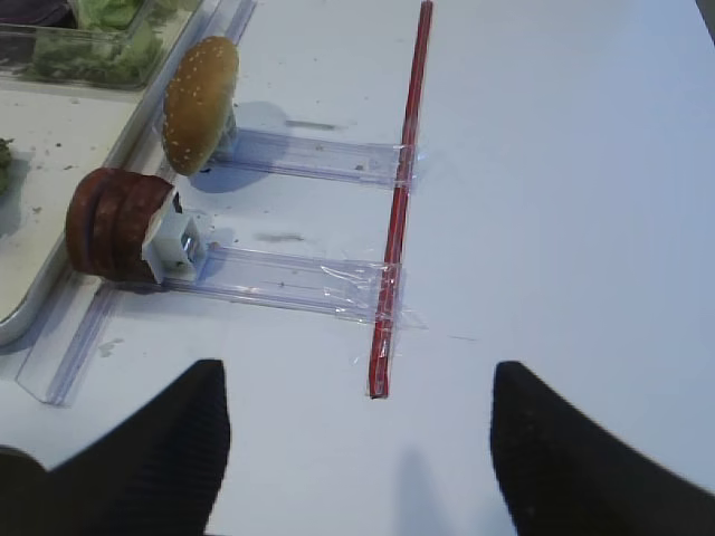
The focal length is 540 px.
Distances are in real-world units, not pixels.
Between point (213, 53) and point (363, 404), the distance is 22.7 centimeters.
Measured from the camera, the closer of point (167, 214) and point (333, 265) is point (167, 214).
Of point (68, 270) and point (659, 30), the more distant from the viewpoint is point (659, 30).
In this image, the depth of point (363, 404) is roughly 29.3 centimeters.
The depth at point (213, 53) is 33.5 centimeters.
